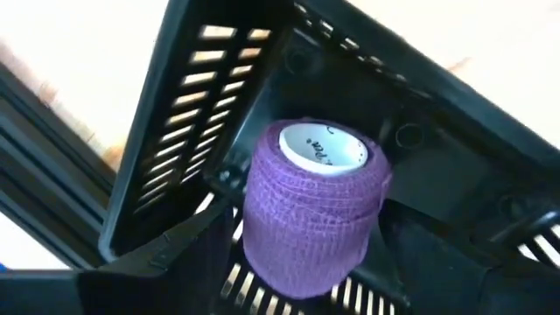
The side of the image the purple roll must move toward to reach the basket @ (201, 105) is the left.
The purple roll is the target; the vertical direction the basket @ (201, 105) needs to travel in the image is down.
